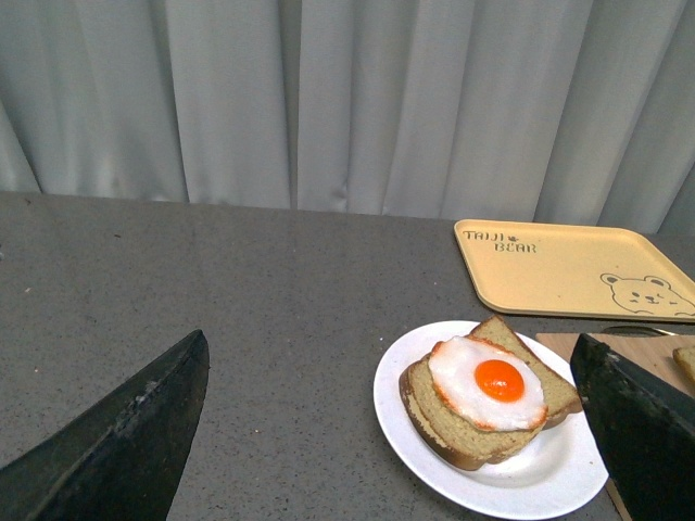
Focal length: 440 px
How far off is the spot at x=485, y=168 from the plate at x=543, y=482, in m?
approx. 0.475 m
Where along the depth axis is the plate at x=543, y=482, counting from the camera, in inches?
approx. 13.1 in
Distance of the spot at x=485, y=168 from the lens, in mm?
approx. 677 mm
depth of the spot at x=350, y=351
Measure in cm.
approx. 46.4 cm
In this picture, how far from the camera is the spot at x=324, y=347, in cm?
approx. 46.5 cm
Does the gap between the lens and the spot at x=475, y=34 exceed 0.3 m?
yes
